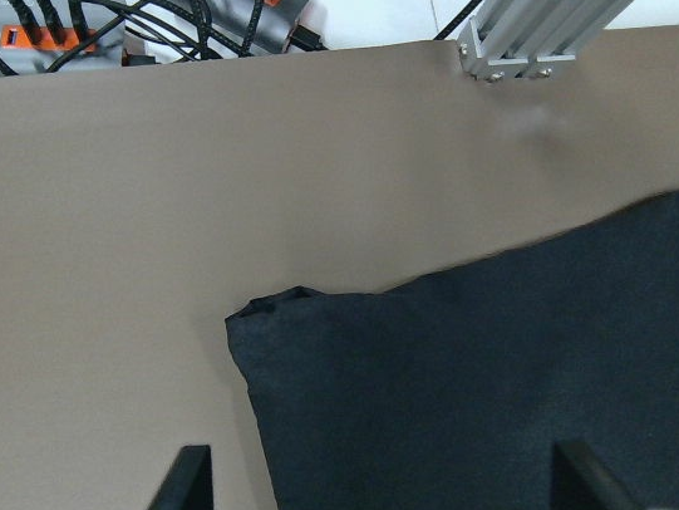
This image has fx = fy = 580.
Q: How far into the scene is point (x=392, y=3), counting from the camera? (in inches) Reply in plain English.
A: From the viewpoint of this photo, point (x=392, y=3) is 19.5 inches away.
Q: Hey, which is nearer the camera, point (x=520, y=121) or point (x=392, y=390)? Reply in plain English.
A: Point (x=520, y=121) and point (x=392, y=390) differ in depth, and the closer of them is point (x=392, y=390).
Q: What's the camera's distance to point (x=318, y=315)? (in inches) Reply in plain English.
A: Point (x=318, y=315) sits 12.8 inches from the camera.
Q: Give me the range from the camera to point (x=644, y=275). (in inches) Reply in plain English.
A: In this image, the depth of point (x=644, y=275) is roughly 14.7 inches.
